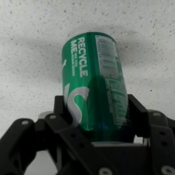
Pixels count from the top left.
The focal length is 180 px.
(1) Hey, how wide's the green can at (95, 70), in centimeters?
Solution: About 5.3 centimeters
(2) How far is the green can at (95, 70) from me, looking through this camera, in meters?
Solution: About 0.146 meters
